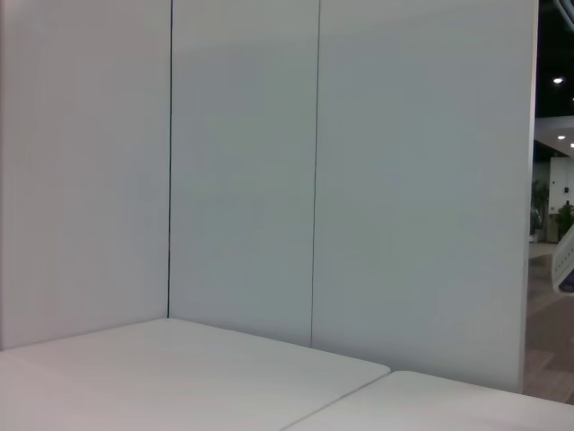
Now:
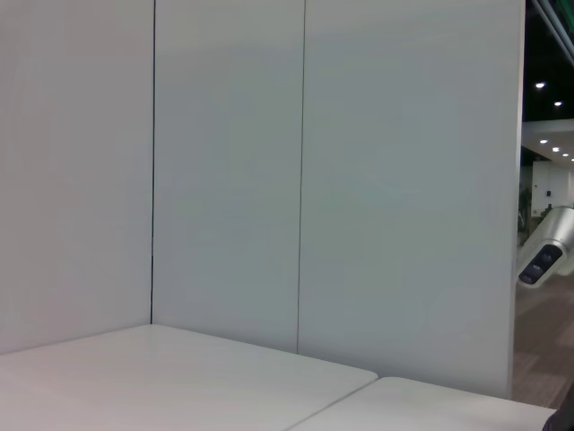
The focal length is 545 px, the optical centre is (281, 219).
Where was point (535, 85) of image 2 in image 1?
[553, 81]
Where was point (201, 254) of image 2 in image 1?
[215, 250]
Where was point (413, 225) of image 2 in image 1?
[425, 222]
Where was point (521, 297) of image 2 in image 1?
[534, 296]
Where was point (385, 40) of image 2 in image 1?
[397, 38]
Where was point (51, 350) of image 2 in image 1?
[70, 342]
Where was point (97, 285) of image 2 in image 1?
[114, 280]
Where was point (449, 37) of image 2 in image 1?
[462, 35]
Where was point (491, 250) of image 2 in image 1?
[502, 247]
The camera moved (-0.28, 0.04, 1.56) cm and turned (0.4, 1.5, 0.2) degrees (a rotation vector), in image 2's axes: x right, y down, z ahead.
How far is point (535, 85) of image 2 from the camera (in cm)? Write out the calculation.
Match in image 1: (553, 81)
Lens distortion: small
With the camera's turn undone = (553, 81) rotated by (-0.4, -1.5, -0.2) degrees = (534, 86)
Shift in x = 534 - 535 = -1 px, too small to triangulate
Depth ≈ 560.0 cm
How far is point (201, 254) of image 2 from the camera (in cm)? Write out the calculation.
Match in image 1: (215, 250)
Lens distortion: small
With the camera's turn undone = (215, 250) rotated by (-0.4, -1.5, -0.2) degrees = (201, 254)
Shift in x = 201 - 201 = 0 px, too small to triangulate
Depth ≈ 119.4 cm
